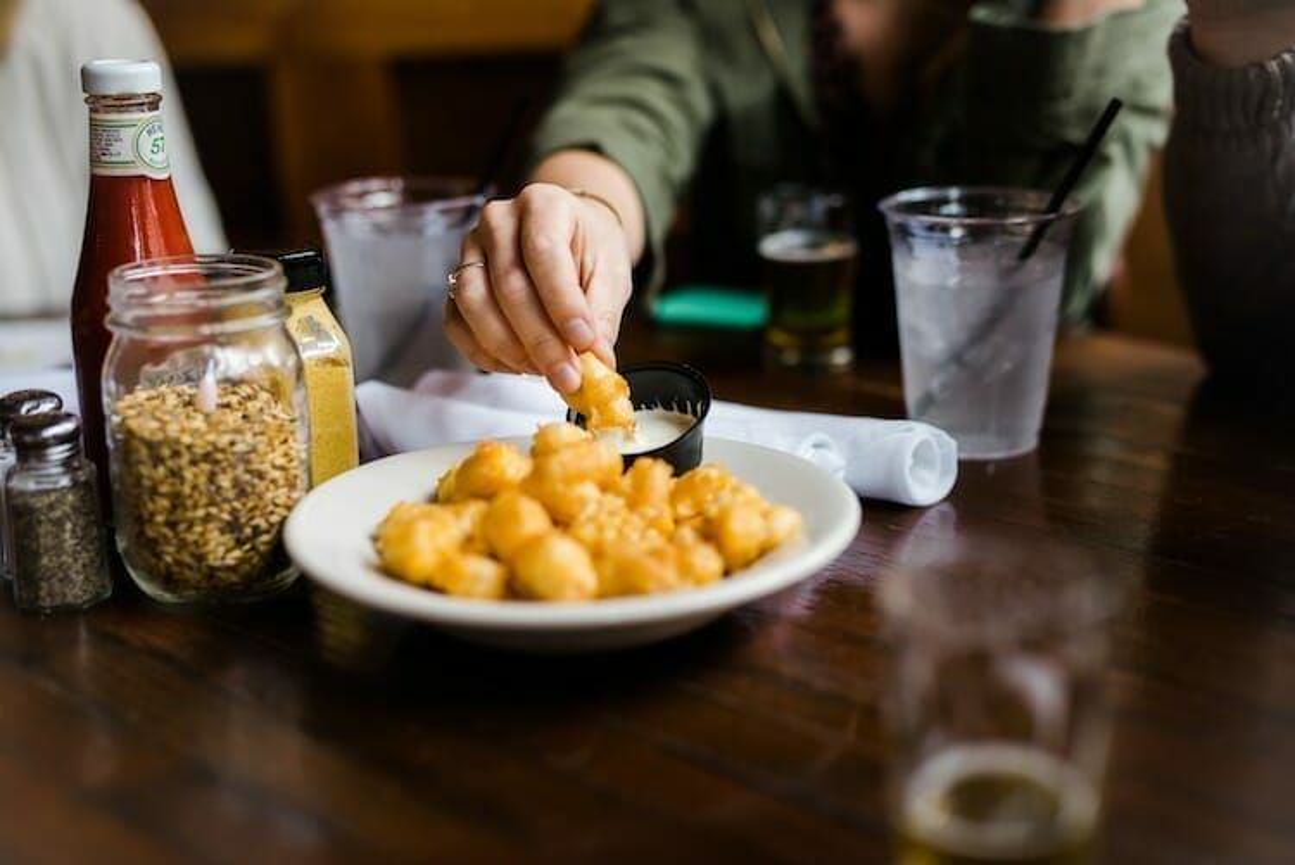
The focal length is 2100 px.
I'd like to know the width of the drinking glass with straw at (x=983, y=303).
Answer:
About 0.077 metres
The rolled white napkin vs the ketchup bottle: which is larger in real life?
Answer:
The rolled white napkin
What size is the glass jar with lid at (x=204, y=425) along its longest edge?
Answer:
About 0.133 metres
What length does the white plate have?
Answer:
About 0.207 metres
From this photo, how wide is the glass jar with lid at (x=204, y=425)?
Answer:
About 0.078 metres
